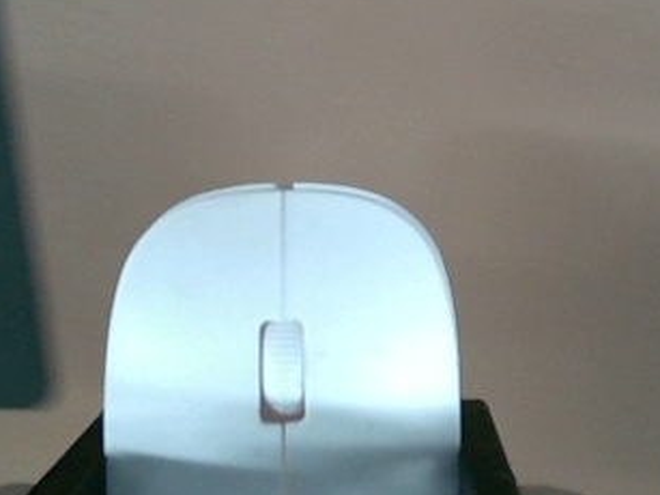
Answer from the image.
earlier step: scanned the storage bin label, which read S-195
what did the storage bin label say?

it said S-195

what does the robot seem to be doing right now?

handling a computer mouse

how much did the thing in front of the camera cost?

i can't tell its price from a photo.

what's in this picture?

a pale computer mouse with a scroll wheel is seen close up over a plain brownish surface, with dark gripper parts at the bottom and a dark green shape at the left edge.

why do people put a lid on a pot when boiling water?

it traps heat so the water boils faster.

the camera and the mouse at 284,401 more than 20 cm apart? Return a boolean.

false

